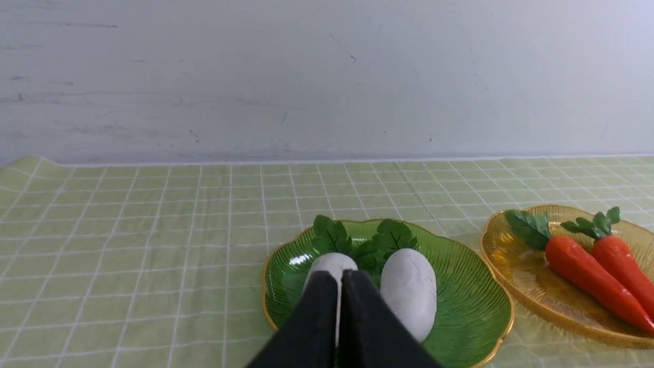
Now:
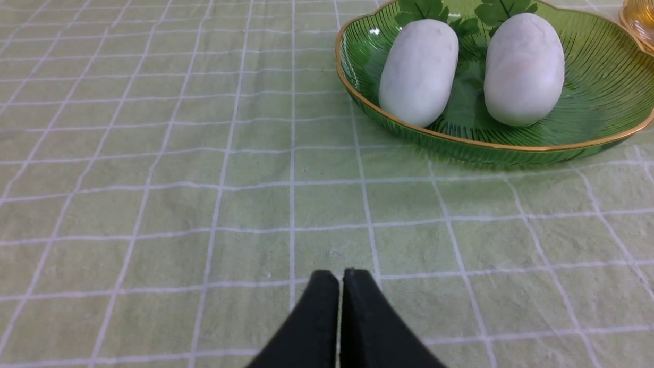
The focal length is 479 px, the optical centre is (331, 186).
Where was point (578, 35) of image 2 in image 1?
[452, 257]
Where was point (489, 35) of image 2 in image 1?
[383, 259]
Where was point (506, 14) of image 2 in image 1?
[395, 243]
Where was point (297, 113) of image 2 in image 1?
[228, 334]
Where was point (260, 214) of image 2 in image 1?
out of view
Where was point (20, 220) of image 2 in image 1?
out of view
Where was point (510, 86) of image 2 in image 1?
hidden
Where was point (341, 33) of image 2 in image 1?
[266, 264]
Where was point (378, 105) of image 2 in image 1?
hidden
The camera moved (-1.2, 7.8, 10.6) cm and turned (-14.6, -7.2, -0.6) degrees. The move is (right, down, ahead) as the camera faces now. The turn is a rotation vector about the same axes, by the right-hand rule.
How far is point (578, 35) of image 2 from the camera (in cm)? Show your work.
In image 1: (452, 257)
Lens distortion: small
Without the rotation = (452, 257) rotated by (14.6, 7.2, 0.6) degrees = (518, 136)
Shift in y = 136 - 35 = 101 px
Pixels from centre = 136 - 186 = -50 px
Depth = (focal length · move down - pixels from centre · move ahead) / shift = (479 · 7.8 - (-50) · 10.6) / 101 = (3736.2 - (-530)) / 101 = 4266.2 / 101 = 42.2 cm
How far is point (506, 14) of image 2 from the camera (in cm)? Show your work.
In image 1: (395, 243)
Lens distortion: small
Without the rotation = (395, 243) rotated by (14.6, 7.2, 0.6) degrees = (458, 121)
Shift in y = 121 - 14 = 107 px
Pixels from centre = 121 - 186 = -65 px
Depth = (focal length · move down - pixels from centre · move ahead) / shift = (479 · 7.8 - (-65) · 10.6) / 107 = (3736.2 - (-689)) / 107 = 4425.2 / 107 = 41.4 cm
